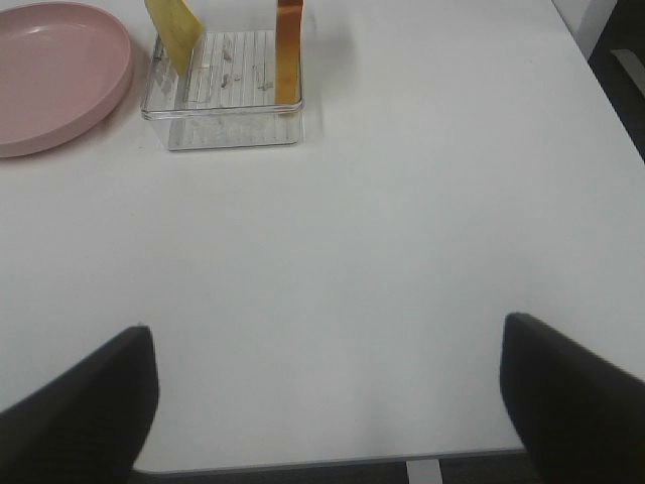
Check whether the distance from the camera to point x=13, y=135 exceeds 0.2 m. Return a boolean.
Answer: true
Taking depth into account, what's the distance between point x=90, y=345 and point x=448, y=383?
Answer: 0.238 m
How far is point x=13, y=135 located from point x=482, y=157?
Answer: 0.410 m
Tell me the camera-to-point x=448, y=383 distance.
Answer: 0.321 m
